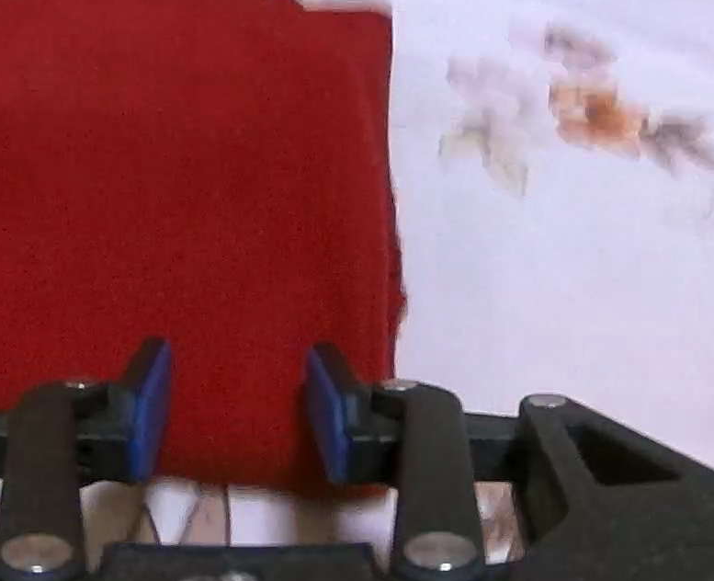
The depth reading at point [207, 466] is 14.6 cm.
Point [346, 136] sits 20.7 cm from the camera.
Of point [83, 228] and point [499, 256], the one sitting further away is point [499, 256].
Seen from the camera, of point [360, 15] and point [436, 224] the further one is point [360, 15].
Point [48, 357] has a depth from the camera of 14.4 cm.
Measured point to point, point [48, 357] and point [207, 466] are 4.4 cm apart.
